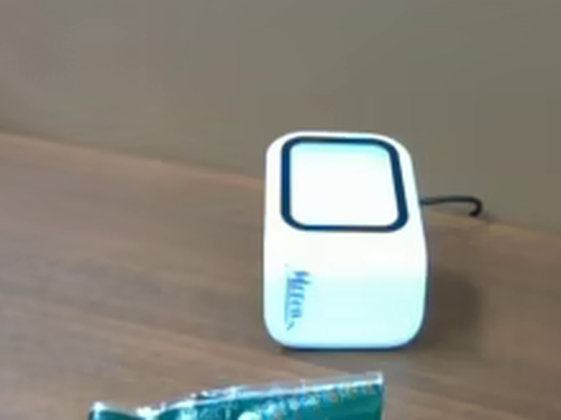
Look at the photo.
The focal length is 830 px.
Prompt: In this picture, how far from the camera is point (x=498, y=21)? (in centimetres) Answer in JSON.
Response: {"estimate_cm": 57.4}

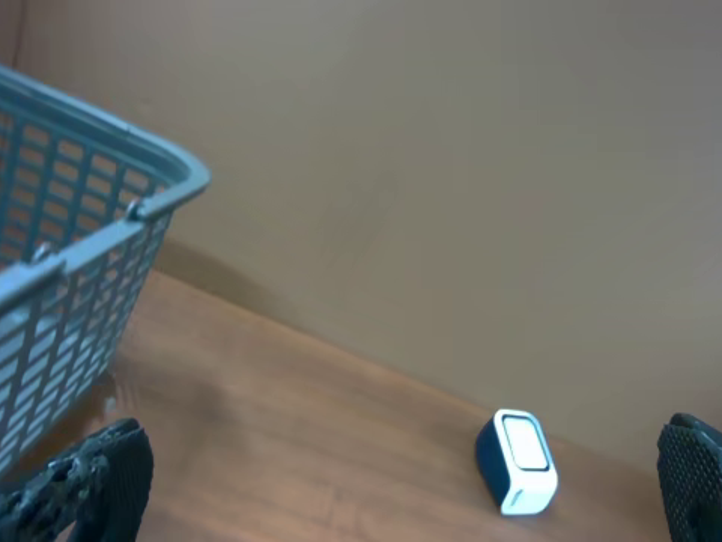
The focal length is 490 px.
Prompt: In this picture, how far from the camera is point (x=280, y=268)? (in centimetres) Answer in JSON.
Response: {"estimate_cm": 79.1}

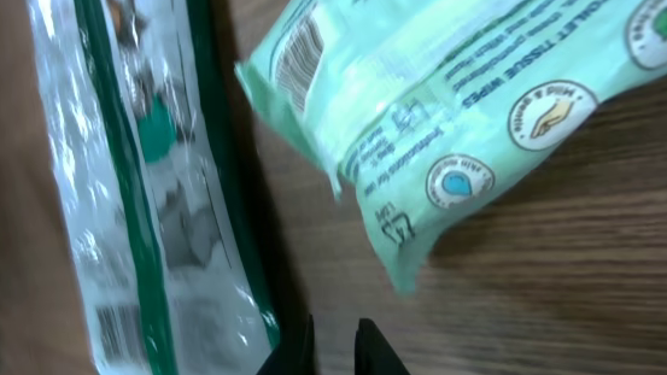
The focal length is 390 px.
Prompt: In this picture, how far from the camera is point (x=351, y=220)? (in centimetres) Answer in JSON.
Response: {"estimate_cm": 12.6}

